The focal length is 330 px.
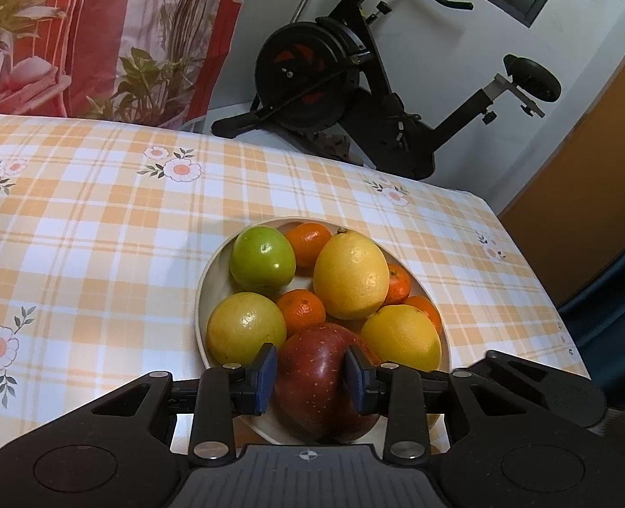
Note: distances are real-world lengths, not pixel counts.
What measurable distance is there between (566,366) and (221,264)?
1.508 ft

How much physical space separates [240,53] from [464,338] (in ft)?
4.583

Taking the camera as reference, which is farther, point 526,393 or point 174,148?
point 174,148

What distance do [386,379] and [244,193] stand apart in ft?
0.814

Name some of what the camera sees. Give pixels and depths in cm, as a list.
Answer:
- plate [213, 283]: 21.1 cm
- red apple [322, 379]: 13.9 cm

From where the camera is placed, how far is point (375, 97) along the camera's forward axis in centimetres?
106.8

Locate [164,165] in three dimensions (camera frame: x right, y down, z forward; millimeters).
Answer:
(-143, -87, 296)

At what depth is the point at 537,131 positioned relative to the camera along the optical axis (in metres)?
1.032

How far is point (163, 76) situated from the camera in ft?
2.108

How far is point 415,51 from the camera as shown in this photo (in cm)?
114.7

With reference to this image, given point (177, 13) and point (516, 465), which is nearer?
point (516, 465)

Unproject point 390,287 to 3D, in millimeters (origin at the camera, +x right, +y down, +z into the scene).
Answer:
(62, 26, 258)

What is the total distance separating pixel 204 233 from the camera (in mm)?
261

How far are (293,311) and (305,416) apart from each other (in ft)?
0.249

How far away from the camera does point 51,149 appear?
0.818ft

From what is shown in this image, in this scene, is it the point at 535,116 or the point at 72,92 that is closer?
the point at 72,92

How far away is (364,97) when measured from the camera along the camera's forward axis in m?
1.103

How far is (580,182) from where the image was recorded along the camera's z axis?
1.947 ft
